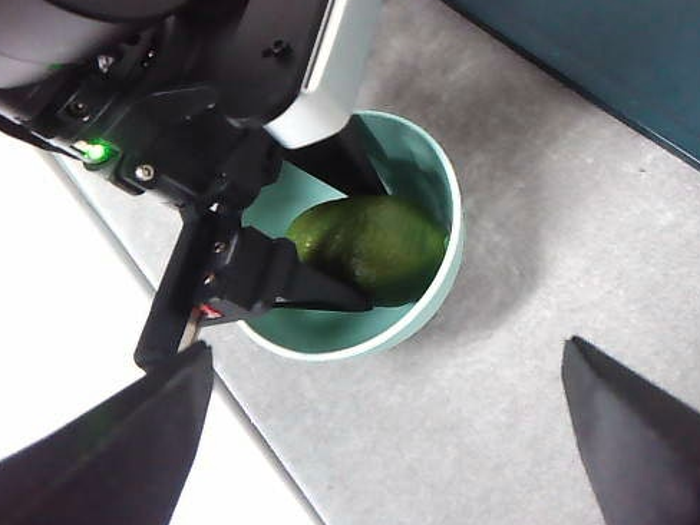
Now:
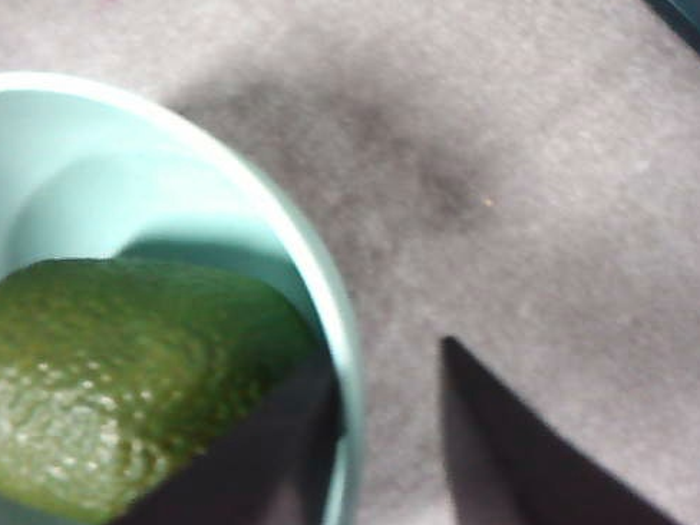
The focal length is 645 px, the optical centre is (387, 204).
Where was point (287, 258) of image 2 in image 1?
[430, 206]
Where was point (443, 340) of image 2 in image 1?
on the gripper
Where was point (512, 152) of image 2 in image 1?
[530, 162]
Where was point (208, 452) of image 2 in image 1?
on the gripper
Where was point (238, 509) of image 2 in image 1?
on the gripper
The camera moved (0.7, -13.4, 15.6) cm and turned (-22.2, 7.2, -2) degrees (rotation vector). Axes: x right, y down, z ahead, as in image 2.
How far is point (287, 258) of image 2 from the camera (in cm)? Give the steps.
Match in image 1: (430, 206)
Lens distortion: small
With the camera's turn undone = (430, 206) rotated by (22.2, -7.2, 2) degrees = (353, -57)
Disparity in y = -57 - 258 = -315 px
Pixels from centre = -57 - 204 = -261 px
Depth = (focal length · move down - pixels from centre · move ahead) / disparity = (645 · (-13.4) - (-261) · 15.6) / (-315) = (-8643 - (-4071.6)) / (-315) = -4571.4 / (-315) = 14.5 cm
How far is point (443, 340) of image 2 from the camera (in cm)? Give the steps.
Match in image 1: it moves with the camera, so can't triangulate
Depth ≈ 12.0 cm
